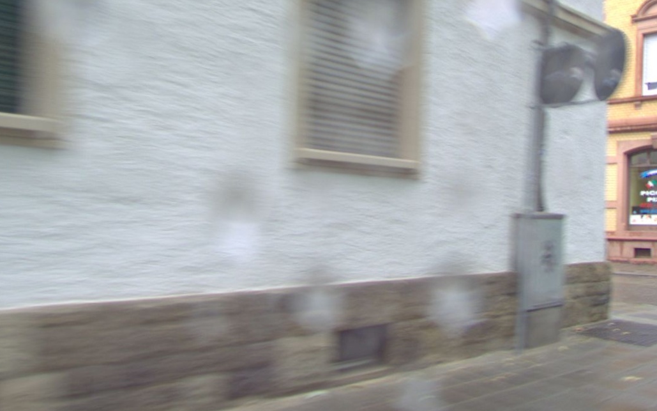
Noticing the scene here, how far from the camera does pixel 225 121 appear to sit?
4.28 meters

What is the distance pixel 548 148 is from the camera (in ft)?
25.3

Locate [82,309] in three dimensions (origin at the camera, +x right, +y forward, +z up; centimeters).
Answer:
(-141, 357, -57)

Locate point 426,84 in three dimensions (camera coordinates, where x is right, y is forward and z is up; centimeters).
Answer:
(87, 571, 103)

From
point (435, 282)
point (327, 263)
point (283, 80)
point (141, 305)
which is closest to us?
point (141, 305)

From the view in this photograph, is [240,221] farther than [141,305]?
Yes

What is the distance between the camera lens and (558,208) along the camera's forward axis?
7885mm

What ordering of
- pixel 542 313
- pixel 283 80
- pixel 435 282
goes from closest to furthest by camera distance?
1. pixel 283 80
2. pixel 435 282
3. pixel 542 313

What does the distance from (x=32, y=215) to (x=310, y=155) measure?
200 cm

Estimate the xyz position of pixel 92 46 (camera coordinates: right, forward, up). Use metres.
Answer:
(-1.36, 3.63, 0.88)

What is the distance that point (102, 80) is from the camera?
3.69 m

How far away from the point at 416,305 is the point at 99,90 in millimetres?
3136

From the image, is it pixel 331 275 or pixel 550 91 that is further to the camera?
pixel 550 91

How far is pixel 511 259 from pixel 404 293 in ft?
5.63

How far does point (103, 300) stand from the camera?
3.70 meters

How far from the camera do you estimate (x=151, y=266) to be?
154 inches

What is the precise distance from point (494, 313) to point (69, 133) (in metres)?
4.37

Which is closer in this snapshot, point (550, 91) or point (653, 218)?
point (550, 91)

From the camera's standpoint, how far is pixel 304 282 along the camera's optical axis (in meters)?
4.73

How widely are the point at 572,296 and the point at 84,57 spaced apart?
650cm

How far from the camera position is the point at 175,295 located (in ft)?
13.1

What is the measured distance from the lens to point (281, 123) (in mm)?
4598

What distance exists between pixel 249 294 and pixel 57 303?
131 cm
